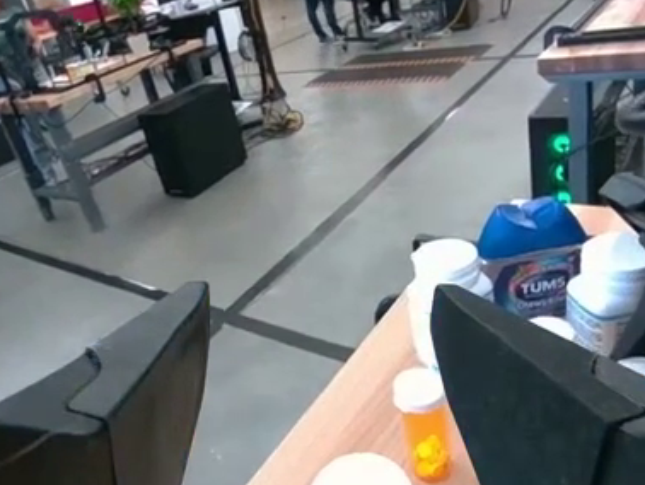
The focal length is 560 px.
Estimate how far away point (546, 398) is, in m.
0.069
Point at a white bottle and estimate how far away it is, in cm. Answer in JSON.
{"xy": [606, 287], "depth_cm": 31.3}
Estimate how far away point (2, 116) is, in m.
3.556
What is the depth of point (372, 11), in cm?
569.8
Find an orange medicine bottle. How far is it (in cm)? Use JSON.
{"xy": [417, 386], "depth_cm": 29.2}
